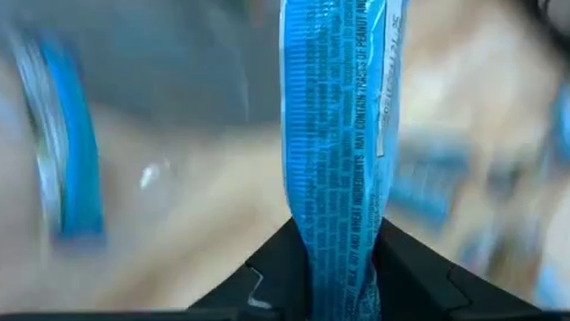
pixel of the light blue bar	(335, 128)
